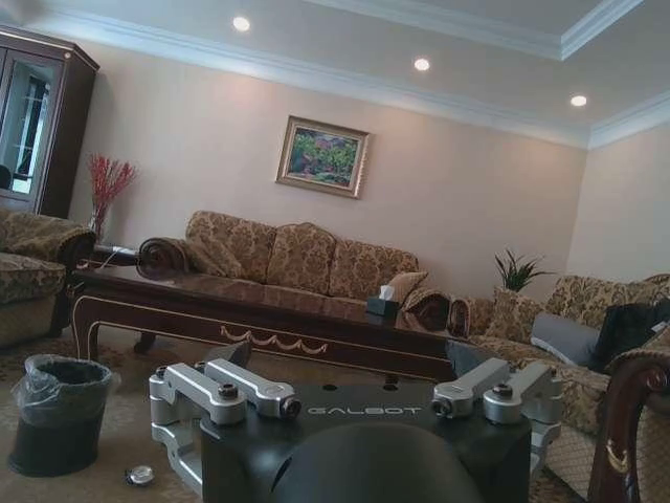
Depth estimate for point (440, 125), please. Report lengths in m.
4.05
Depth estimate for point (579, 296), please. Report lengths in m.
2.64
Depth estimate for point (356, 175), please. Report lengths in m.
3.96
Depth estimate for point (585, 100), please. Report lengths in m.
3.61
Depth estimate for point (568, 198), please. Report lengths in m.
4.15
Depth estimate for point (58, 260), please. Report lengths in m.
2.28
